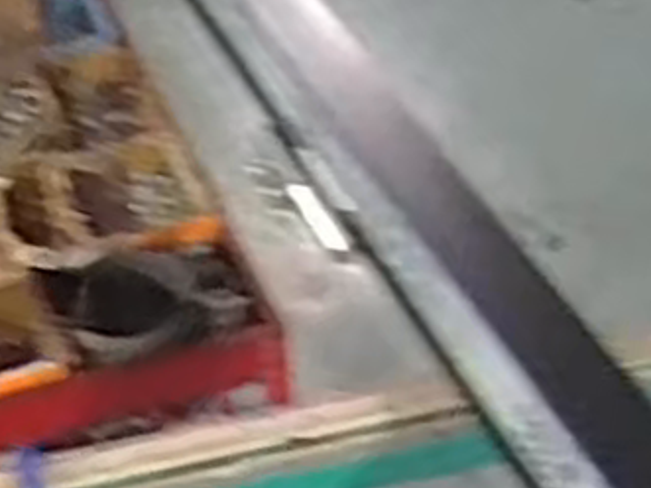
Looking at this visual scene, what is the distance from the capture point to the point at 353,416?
2.971 feet

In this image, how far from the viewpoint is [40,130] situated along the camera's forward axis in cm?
150.9

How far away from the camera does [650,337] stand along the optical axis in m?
0.961

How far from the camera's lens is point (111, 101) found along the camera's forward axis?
1.575m

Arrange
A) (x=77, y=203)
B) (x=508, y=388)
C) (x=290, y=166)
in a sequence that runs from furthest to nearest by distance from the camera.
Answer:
1. (x=77, y=203)
2. (x=290, y=166)
3. (x=508, y=388)

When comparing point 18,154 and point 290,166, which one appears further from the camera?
point 18,154

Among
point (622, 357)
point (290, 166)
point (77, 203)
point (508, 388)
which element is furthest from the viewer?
point (77, 203)

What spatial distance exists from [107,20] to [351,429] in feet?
2.940

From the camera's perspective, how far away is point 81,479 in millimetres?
859

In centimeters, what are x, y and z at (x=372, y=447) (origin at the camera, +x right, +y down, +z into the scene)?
(2.8, 12.4, 90.0)

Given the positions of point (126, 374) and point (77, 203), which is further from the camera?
point (77, 203)

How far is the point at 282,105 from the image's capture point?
3.937ft

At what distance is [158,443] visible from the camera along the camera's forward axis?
87.4cm

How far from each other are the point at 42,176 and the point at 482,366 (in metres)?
0.670

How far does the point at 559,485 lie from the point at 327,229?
0.298m

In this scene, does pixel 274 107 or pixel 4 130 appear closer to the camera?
pixel 274 107

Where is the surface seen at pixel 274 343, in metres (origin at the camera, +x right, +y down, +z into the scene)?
(-0.042, 0.082, 1.217)

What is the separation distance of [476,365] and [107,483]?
231 mm

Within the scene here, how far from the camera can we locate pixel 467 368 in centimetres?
90.6

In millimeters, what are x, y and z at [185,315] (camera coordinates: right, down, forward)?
(-119, 61, 1249)

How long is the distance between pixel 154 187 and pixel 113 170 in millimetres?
51

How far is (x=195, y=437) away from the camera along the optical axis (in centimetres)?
87.8

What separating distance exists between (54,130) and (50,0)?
0.777ft
